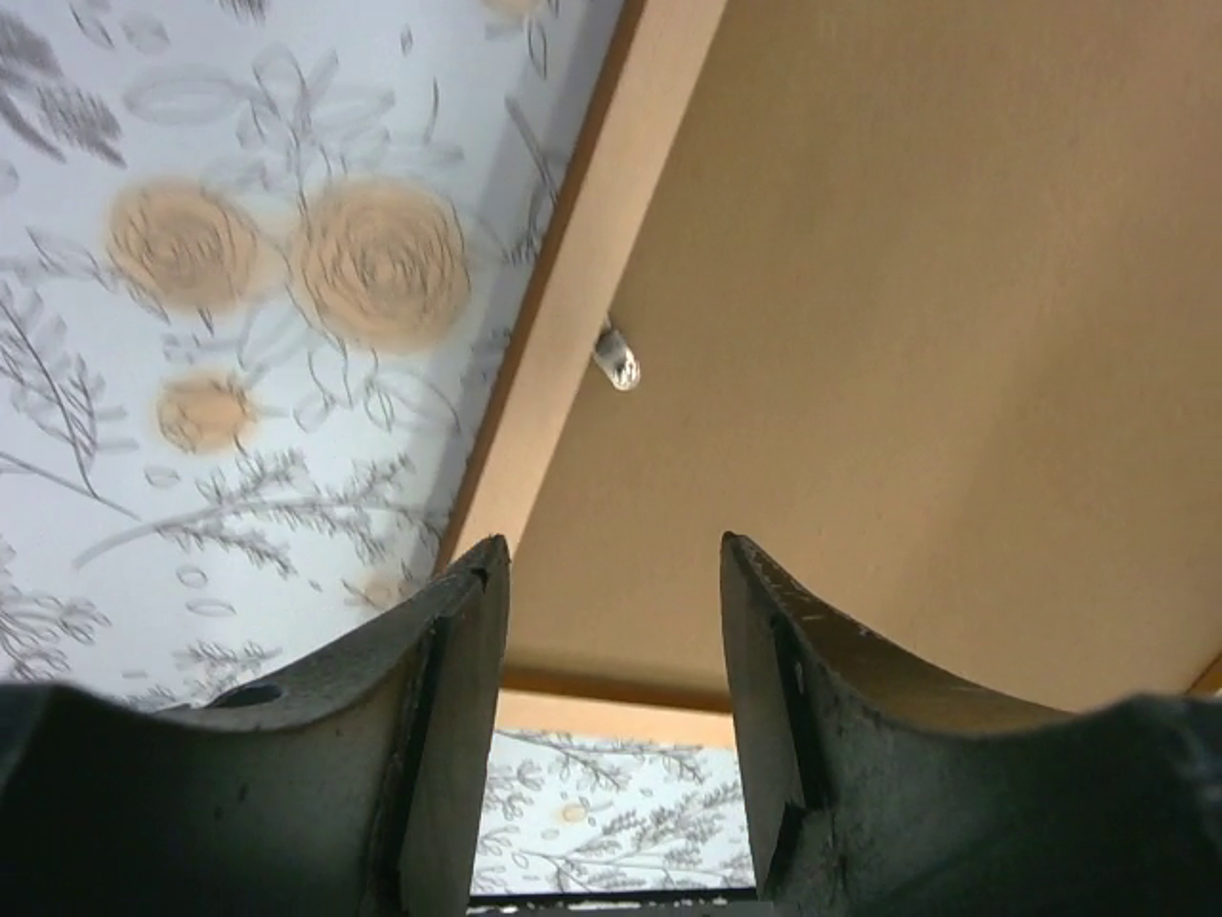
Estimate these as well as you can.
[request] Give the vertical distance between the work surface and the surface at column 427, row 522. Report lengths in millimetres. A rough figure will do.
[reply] 0
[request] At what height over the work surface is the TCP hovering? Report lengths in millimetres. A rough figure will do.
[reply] 60
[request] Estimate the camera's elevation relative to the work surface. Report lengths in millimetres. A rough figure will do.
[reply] 178
